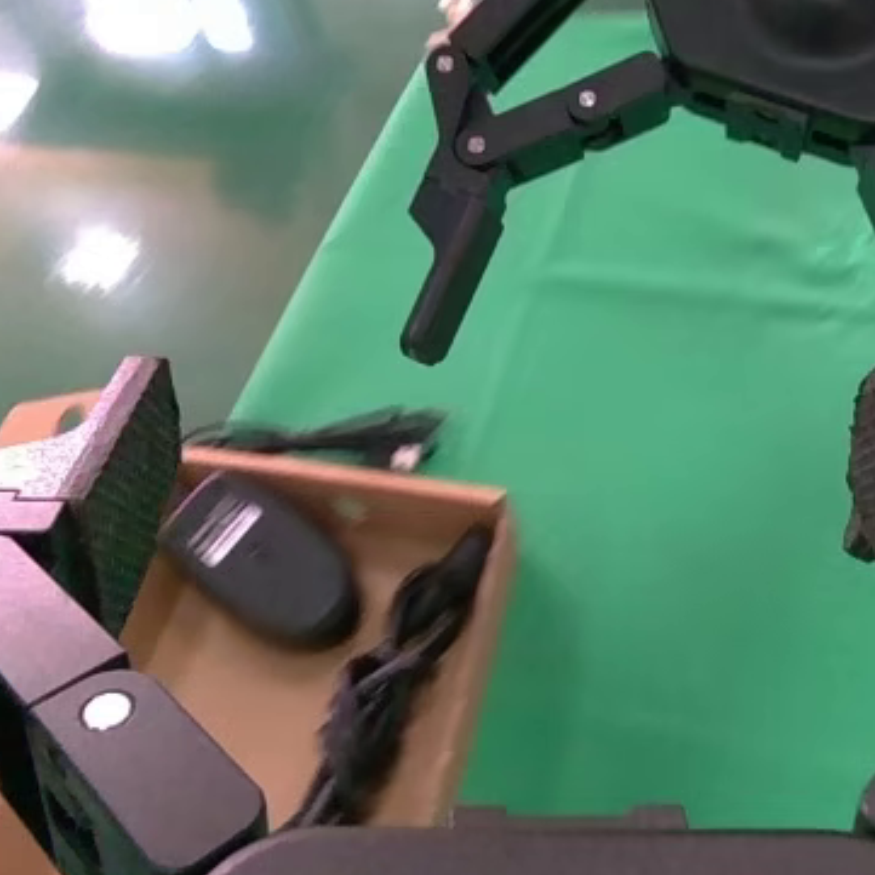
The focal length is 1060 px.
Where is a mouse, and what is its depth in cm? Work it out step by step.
Position in the image: (258, 556)
Edge pixels: (228, 615), (304, 518)
Apparent size = √((304 - 228)² + (615 - 518)²) = 123 px
Physical size ≈ 5.9 cm
Depth = focal length · physical size / apparent size = 1060 · 5.9 / 123 = 50.8 cm
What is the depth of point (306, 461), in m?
0.58
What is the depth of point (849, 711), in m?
0.45
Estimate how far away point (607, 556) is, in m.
0.52
